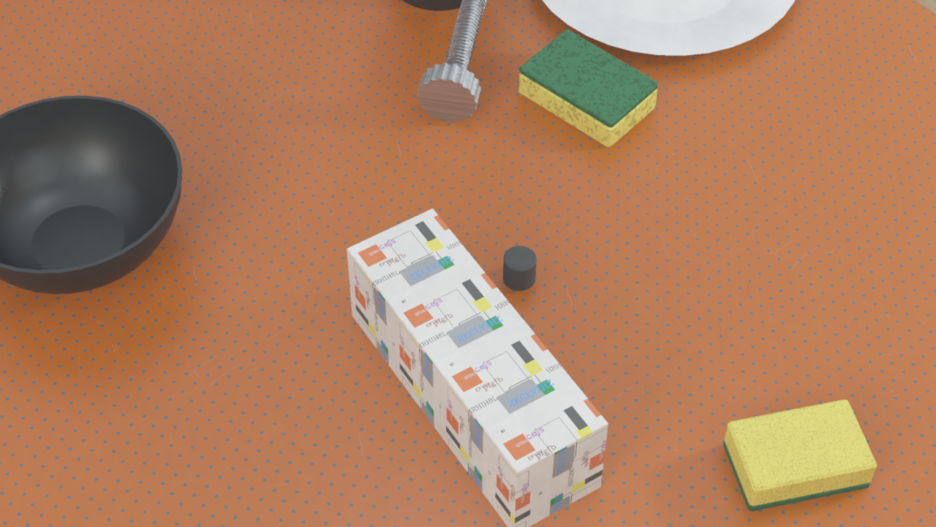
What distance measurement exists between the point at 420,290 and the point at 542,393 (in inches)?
4.57

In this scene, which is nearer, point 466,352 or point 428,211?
point 466,352

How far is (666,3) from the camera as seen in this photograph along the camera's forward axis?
1.42 m

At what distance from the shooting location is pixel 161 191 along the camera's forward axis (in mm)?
1251

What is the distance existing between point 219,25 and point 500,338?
0.45 meters

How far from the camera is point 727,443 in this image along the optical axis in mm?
1130

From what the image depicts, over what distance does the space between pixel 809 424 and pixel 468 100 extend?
0.38 meters

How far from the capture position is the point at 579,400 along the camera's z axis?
1074 millimetres

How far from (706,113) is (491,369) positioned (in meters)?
0.36

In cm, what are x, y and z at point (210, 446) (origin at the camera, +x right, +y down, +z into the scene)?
(-17.4, 12.4, 114.2)

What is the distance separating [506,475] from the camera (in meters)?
1.06

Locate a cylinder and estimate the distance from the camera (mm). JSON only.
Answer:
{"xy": [519, 268], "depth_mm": 1210}

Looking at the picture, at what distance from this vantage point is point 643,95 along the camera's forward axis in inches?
51.82

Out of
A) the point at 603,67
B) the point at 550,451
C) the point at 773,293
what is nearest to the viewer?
the point at 550,451

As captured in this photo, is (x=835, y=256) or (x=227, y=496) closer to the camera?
(x=227, y=496)

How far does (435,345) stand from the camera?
1102mm

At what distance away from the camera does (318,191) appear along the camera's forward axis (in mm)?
1290

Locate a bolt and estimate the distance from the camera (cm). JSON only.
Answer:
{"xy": [453, 77], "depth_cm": 130.2}

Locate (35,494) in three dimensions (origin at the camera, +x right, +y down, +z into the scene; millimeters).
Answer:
(-287, 153, 1118)
